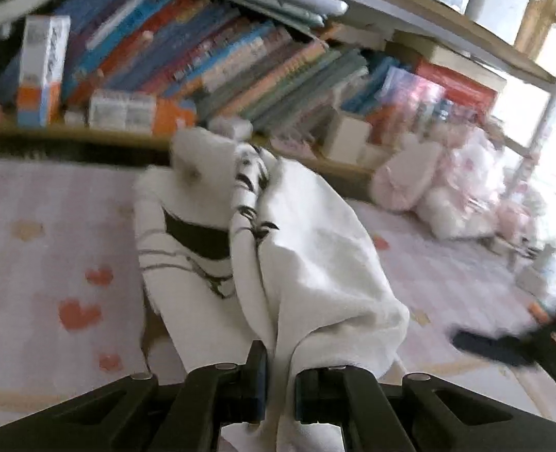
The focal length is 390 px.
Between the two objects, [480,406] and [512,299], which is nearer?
[480,406]

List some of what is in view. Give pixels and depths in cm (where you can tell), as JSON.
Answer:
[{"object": "white garment", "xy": [309, 261]}, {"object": "bookshelf", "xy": [191, 54], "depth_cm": 48.7}]

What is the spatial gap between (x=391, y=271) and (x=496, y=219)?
0.894 feet

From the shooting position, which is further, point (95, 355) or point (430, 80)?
point (430, 80)

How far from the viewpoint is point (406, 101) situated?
1.923 ft

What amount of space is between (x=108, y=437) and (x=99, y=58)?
20.64 inches

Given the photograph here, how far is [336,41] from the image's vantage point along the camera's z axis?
57.1cm

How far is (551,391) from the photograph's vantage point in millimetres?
329

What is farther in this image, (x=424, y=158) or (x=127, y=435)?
(x=424, y=158)

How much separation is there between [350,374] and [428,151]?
0.518 metres

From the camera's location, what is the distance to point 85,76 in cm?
46.0

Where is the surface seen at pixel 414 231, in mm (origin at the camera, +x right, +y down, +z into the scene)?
(203, 6, 550)

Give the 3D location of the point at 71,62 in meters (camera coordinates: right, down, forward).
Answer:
(-0.285, -0.231, 0.443)

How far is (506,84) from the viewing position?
0.617 m

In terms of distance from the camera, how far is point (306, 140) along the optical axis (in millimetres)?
598

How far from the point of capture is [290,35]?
0.524 metres

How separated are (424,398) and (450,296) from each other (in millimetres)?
403

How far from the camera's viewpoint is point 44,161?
480 millimetres
